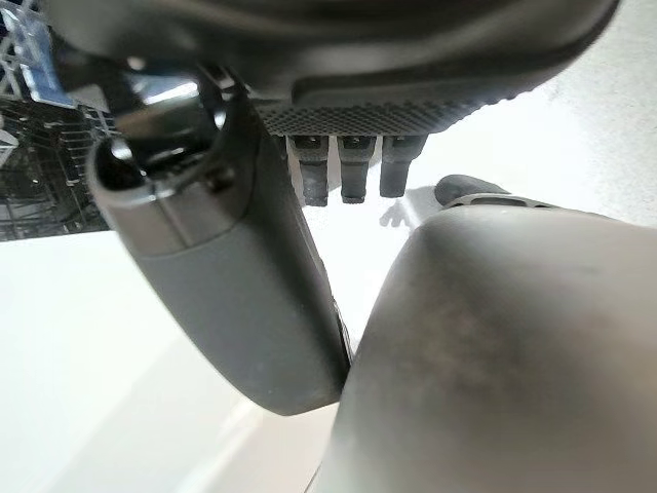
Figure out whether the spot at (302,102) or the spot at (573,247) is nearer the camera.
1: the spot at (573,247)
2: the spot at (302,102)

2

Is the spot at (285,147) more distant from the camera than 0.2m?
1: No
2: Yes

1

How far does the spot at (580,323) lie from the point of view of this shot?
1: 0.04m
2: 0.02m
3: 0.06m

3

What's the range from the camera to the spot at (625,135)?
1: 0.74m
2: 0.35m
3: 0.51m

3

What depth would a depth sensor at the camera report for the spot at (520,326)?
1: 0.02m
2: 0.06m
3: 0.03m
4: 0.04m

2

